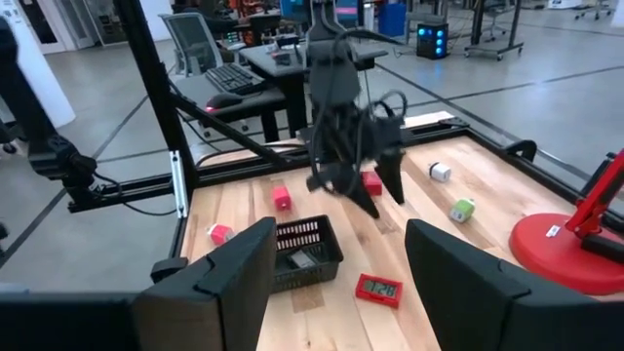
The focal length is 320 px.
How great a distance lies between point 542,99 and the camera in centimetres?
333.6

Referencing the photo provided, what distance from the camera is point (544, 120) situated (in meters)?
2.951

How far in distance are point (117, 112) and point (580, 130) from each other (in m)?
5.132

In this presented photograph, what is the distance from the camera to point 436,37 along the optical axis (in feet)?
16.227

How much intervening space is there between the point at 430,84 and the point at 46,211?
4.249 meters

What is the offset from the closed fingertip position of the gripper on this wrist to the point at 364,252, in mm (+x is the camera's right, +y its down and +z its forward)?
(78, 108, 427)

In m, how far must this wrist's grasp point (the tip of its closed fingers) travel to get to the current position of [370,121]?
0.329

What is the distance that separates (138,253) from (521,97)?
3.918 m

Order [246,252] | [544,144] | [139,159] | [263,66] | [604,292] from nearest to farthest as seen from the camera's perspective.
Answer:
[246,252] < [604,292] < [263,66] < [544,144] < [139,159]

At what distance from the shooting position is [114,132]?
11.667 feet

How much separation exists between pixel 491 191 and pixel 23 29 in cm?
460.6

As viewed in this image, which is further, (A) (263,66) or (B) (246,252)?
(A) (263,66)

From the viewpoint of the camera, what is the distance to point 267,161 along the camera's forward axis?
783mm

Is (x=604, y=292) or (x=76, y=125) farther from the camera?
(x=76, y=125)

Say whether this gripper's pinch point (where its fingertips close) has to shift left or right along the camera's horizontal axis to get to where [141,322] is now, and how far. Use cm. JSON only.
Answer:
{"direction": "left", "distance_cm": 3.1}

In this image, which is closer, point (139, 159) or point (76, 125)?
point (139, 159)

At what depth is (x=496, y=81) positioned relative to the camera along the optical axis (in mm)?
3934

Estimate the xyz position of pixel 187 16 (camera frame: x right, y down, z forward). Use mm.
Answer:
(-1110, -1443, 2809)

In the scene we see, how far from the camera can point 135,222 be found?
2.168 metres

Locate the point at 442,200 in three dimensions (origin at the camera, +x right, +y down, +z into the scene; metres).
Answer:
(0.261, 0.046, 0.632)

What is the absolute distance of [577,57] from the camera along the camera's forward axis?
14.484 ft

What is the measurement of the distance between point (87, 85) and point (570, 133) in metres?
6.548

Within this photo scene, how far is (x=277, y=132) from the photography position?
1.686m

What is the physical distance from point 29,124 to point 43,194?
2.636 metres

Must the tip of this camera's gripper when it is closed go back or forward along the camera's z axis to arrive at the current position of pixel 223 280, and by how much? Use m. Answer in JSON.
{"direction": "back", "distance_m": 0.045}

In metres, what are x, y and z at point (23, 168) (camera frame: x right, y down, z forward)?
(-2.872, -0.092, 3.125)

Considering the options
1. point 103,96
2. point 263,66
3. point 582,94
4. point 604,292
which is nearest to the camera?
point 604,292
